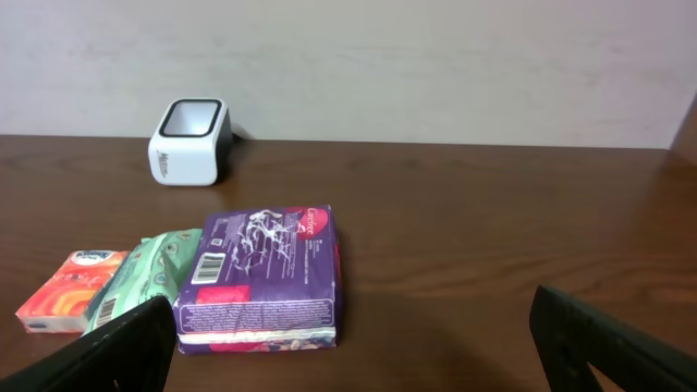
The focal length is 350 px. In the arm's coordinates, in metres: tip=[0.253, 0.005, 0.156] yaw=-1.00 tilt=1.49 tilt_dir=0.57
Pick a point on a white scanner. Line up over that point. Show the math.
White scanner: at (191, 143)
Going straight down, the gripper lands: below the picture
Error right in the picture ≈ -0.197 m
Error up in the picture ≈ 0.356 m
Picture right, in the arm's axes = (cos(yaw), sin(yaw)) = (cos(-1.00), sin(-1.00)) = (0.540, -0.841)
Picture up, in the arm's axes = (-sin(yaw), cos(yaw)) = (0.841, 0.540)
Move = error right × picture right + error up × picture up = -0.197 × (0.540, -0.841) + 0.356 × (0.841, 0.540) = (0.193, 0.358) m
Target = tip + move = (0.253, 0.005) + (0.193, 0.358) = (0.446, 0.363) m
Length of the move = √(0.193² + 0.358²) = 0.407 m
Lined up to begin with (within 0.02 m)? 0.407 ≥ 0.02, so no
